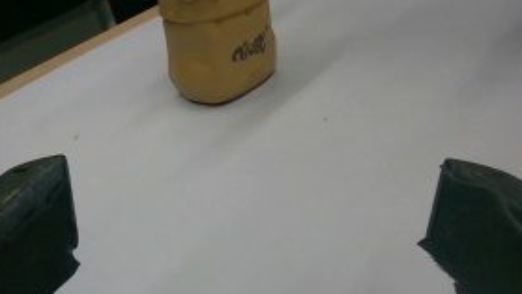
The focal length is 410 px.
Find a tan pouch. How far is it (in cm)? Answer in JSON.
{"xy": [217, 29], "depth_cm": 26.3}
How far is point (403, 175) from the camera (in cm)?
20.5
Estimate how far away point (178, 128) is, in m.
0.283
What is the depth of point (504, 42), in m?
0.288
